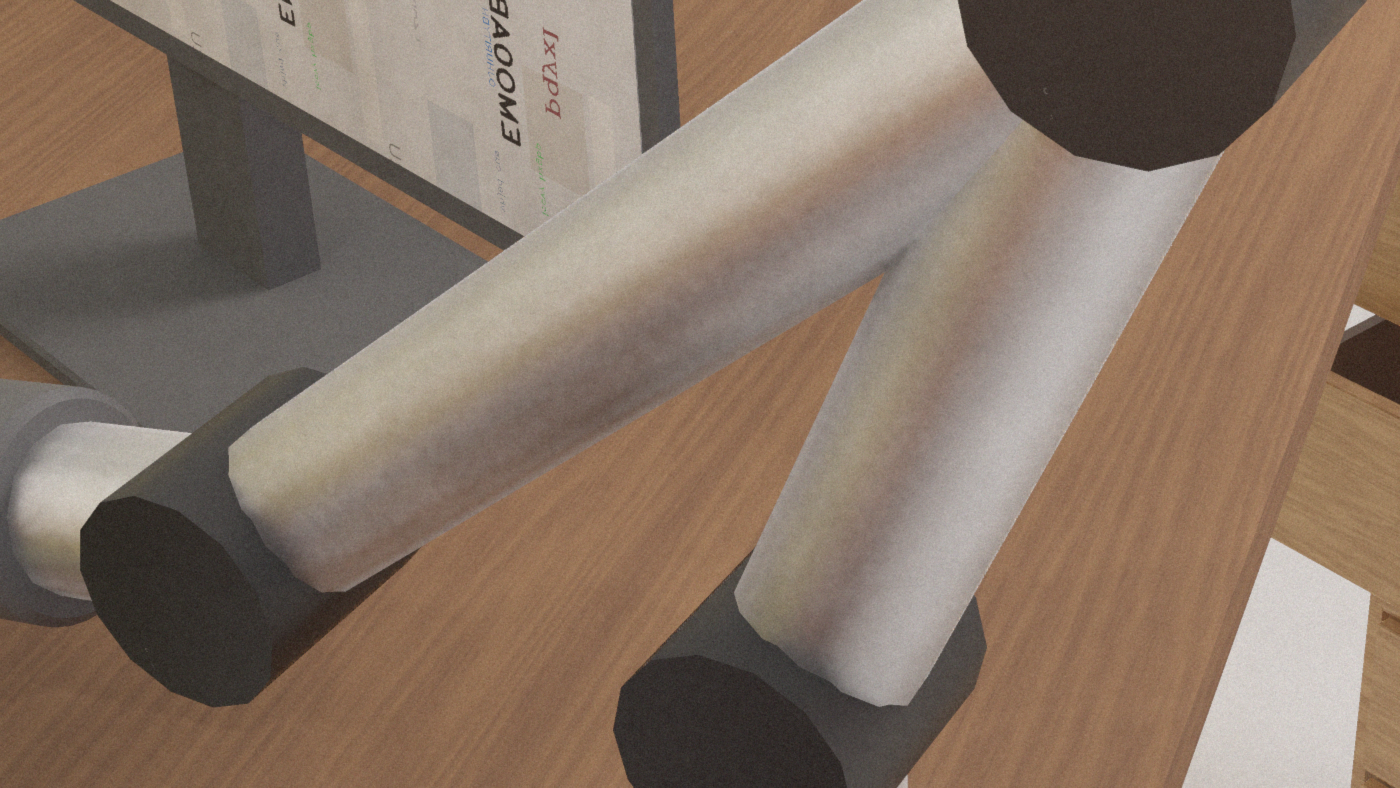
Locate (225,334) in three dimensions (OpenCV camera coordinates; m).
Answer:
(-0.186, -0.023, 1.036)

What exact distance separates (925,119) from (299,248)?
0.60 m

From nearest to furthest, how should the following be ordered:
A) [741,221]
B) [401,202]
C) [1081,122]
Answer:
[1081,122] < [741,221] < [401,202]

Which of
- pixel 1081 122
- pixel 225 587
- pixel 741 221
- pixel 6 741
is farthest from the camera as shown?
pixel 6 741

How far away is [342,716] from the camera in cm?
84.5

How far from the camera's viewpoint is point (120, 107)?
124.2 centimetres

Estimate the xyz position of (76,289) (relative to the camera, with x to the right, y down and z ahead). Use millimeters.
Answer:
(-253, -42, 1073)

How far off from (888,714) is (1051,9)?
7.70 inches

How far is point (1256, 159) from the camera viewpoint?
113.9 centimetres

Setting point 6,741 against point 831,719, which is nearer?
point 831,719

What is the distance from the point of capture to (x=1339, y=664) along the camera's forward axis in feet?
7.14

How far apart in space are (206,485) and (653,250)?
0.546ft

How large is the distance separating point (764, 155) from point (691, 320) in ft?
0.15

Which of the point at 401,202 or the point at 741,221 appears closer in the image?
the point at 741,221

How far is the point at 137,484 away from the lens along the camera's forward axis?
66.5 cm

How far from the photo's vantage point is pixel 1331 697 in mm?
2142

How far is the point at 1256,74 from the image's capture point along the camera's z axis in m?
0.45

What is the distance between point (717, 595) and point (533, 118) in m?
0.26

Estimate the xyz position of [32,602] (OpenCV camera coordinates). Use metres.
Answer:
(-0.182, 0.057, 0.723)

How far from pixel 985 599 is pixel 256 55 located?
334mm

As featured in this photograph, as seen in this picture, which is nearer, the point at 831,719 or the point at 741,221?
the point at 741,221

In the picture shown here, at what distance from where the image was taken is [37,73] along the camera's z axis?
1279mm

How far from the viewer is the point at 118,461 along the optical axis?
0.70m
